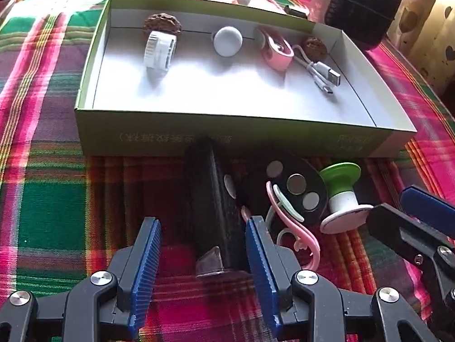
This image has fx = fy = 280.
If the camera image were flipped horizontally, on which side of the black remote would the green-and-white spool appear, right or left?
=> left
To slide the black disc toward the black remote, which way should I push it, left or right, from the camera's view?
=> left
